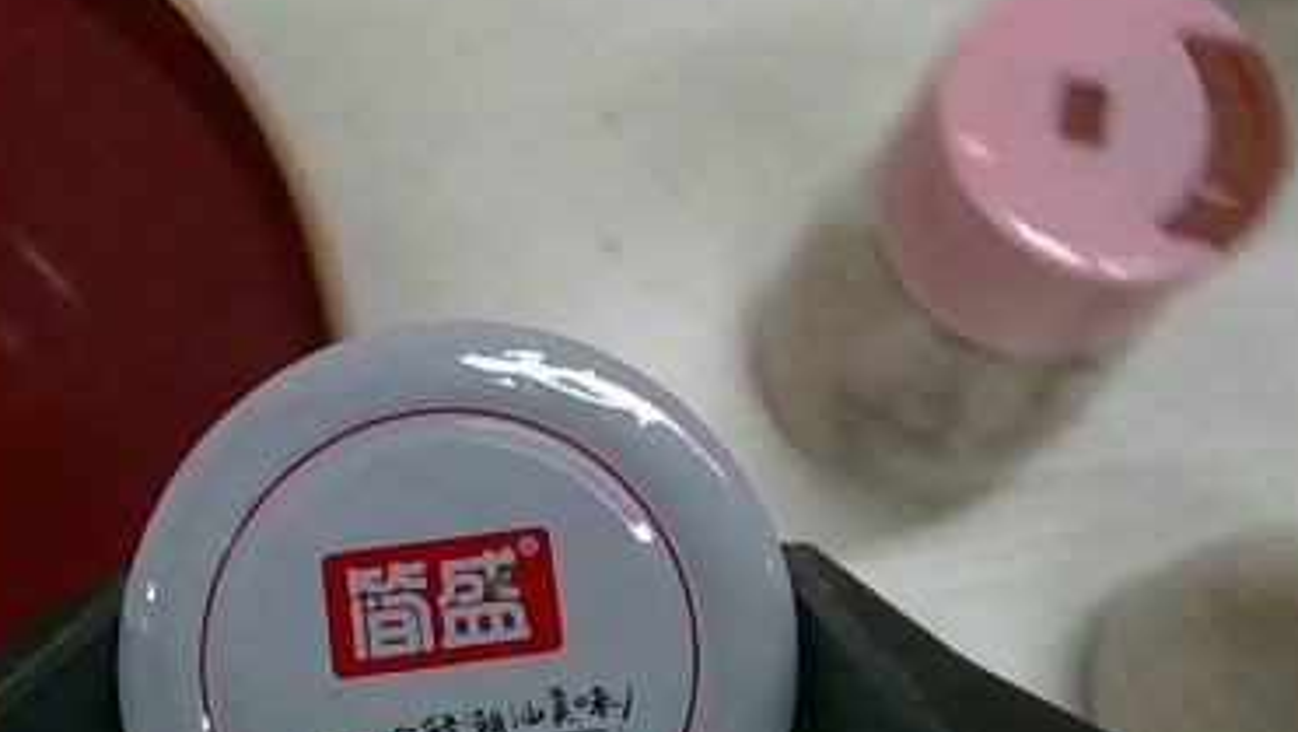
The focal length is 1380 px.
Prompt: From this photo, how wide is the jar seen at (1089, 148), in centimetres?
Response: approx. 4.5 cm

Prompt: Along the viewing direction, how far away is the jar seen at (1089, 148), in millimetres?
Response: approx. 180 mm

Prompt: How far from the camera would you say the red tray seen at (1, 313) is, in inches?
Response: approx. 11.2 in

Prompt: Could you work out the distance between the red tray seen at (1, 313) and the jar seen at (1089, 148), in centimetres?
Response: approx. 21.0 cm

